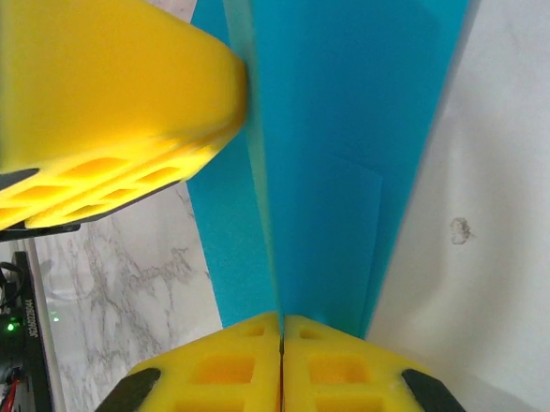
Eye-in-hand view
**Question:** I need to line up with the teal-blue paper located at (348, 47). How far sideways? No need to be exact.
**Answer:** Right: 14 mm

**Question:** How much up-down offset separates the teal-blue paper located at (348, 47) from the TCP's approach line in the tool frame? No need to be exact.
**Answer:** Up: 66 mm

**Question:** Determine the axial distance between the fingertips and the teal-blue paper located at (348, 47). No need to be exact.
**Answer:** 20 mm

